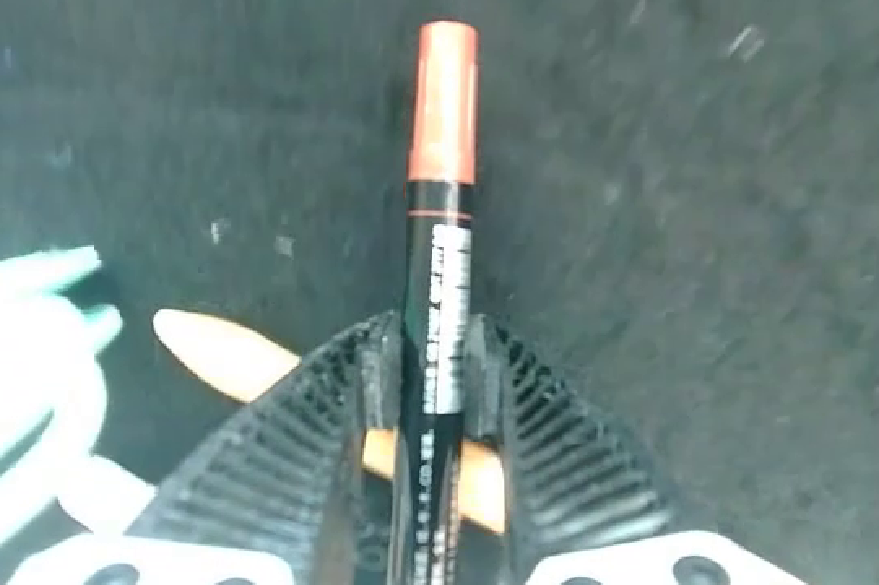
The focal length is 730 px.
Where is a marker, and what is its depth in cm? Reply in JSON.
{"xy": [442, 164], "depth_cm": 13.9}
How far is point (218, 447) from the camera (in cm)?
10.1
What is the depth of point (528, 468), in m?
0.099
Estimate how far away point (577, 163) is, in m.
0.156
